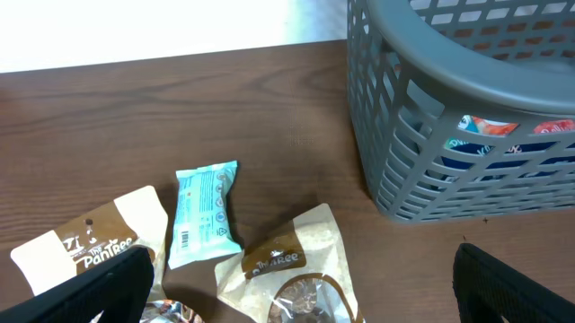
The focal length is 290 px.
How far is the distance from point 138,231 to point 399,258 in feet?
1.007

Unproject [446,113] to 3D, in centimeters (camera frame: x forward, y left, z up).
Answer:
(15.1, -8.2, 2.5)

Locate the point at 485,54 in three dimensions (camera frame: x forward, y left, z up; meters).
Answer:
(0.422, -0.287, 0.158)

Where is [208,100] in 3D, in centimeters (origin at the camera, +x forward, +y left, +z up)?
(49.2, 13.6, 10.3)

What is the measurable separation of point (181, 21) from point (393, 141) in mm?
452

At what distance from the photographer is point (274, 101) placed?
48.2 centimetres

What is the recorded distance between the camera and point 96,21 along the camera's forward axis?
0.491m

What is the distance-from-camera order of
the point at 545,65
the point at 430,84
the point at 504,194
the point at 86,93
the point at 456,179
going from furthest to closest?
the point at 86,93 > the point at 545,65 > the point at 504,194 > the point at 456,179 > the point at 430,84

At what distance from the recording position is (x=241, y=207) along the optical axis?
38.9cm

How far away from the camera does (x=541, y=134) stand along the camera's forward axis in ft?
0.498

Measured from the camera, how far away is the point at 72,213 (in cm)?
39.8

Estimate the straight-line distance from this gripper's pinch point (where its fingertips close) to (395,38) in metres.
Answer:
0.103

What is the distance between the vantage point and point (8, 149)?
465 millimetres

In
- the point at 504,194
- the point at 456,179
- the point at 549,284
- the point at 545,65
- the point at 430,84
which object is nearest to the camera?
the point at 430,84

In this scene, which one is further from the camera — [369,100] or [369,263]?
[369,263]

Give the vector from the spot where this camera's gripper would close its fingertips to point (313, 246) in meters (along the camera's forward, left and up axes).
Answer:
(0.219, -0.026, -0.057)

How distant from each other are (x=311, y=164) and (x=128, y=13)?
1.301ft

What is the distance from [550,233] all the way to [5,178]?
75.0 centimetres

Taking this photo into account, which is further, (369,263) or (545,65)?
(545,65)

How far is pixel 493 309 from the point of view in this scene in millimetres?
61

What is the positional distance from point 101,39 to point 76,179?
26.6cm

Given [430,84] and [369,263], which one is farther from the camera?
[369,263]

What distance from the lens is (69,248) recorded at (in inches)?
12.65

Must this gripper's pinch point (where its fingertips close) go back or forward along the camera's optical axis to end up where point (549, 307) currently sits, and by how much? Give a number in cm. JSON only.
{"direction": "back", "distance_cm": 4.0}

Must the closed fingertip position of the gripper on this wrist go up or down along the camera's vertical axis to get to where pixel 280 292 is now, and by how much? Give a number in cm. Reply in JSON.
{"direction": "down", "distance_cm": 9.6}

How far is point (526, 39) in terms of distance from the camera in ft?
1.333

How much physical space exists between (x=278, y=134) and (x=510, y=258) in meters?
0.335
